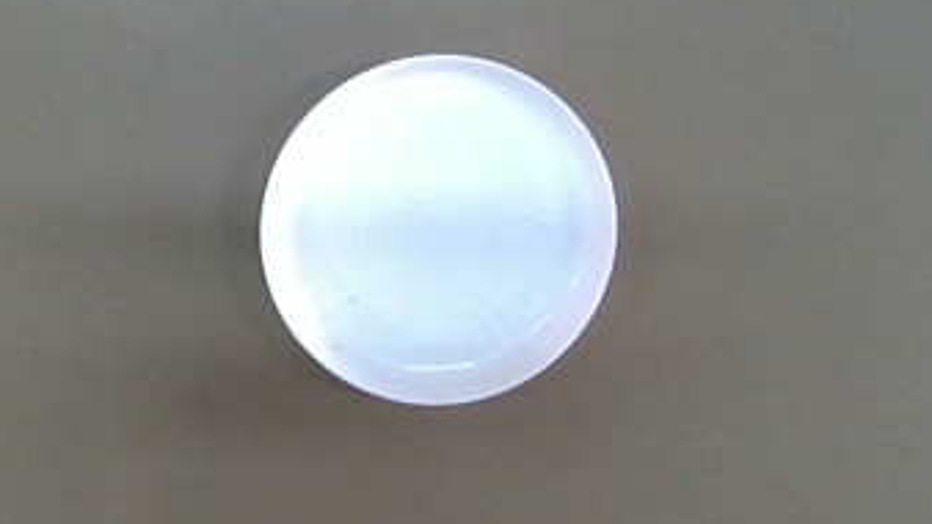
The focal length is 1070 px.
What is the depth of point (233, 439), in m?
0.592
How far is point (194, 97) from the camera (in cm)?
56.0
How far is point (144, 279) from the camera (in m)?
0.576
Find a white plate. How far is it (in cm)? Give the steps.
Location: (442, 197)
Edge pixels: (279, 309), (597, 150)
Size in the image = sqrt((597 - 279)**2 + (309 - 150)**2) = 356 px
True size ~ 18.5 cm
Distance from the camera = focal length * true size / size in the image = 1070 * 18.5 / 356 = 55.6 cm
